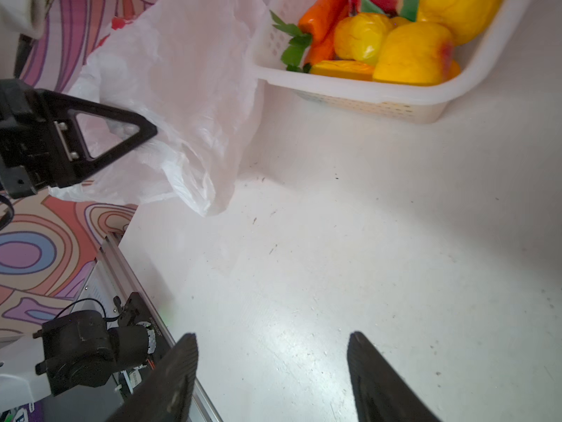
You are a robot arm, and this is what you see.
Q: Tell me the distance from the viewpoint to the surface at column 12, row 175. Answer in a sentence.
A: Relative to the camera, the surface at column 12, row 175 sits at a depth of 144 millimeters.
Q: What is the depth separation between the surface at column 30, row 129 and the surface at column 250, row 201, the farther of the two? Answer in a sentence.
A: The distance from the camera to the surface at column 250, row 201 minus the distance to the surface at column 30, row 129 comes out to 223 millimeters.
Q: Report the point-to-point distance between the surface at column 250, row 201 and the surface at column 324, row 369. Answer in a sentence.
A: Measured point to point, the surface at column 250, row 201 and the surface at column 324, row 369 are 237 millimeters apart.
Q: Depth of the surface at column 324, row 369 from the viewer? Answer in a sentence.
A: The camera is separated from the surface at column 324, row 369 by 271 millimeters.
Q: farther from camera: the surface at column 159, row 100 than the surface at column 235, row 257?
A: No.
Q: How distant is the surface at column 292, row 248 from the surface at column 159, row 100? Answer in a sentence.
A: The distance separating the surface at column 159, row 100 and the surface at column 292, row 248 is roughly 225 millimeters.
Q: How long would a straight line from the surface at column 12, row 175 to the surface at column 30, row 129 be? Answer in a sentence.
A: Measured in 3D, the distance from the surface at column 12, row 175 to the surface at column 30, row 129 is 38 millimeters.
